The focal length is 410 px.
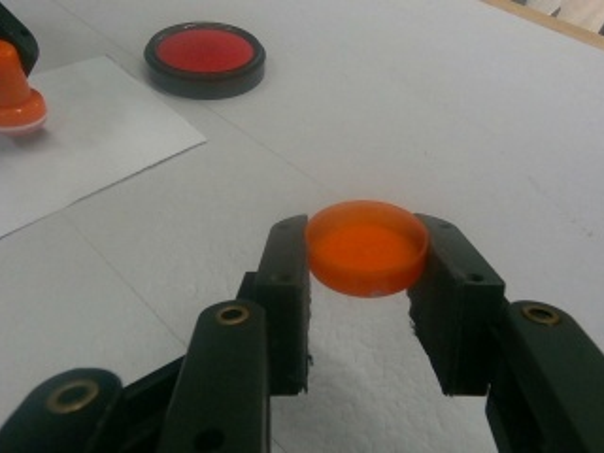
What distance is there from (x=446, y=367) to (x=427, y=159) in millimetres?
156

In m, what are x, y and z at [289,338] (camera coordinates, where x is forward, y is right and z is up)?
(0.072, -0.002, -0.020)

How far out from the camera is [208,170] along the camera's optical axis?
19.4 centimetres

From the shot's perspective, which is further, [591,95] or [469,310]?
[591,95]

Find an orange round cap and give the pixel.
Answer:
(369, 248)

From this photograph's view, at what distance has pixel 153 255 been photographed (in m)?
0.161

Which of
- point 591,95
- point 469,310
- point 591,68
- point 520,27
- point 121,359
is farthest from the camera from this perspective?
point 520,27

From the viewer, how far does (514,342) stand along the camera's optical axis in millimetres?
63

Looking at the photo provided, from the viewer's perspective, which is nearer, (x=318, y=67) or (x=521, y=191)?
(x=521, y=191)

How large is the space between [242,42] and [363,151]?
0.355ft

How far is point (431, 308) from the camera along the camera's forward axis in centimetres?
8.4

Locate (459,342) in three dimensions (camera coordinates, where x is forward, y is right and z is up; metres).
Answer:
(0.072, 0.028, -0.021)

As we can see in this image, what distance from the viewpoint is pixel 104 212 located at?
0.569 ft

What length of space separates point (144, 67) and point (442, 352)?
0.241 meters

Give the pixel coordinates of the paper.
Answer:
(67, 153)

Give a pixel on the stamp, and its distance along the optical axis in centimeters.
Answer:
(6,89), 17.1 centimeters

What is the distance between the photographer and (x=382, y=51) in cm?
28.6

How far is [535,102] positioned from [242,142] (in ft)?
0.631

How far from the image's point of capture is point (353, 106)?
23.9 cm

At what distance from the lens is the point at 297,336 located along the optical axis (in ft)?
0.236
